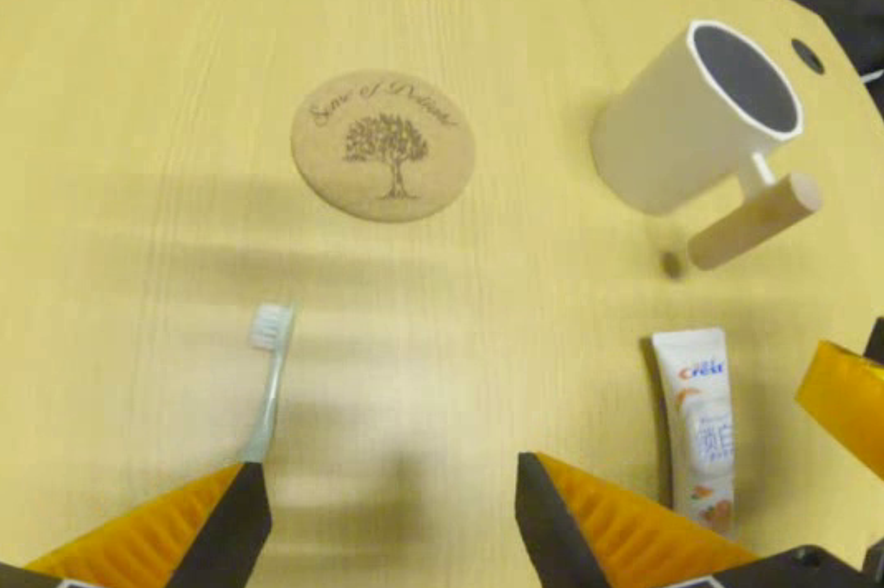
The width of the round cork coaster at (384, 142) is 9 cm.
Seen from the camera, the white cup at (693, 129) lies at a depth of 22 cm.
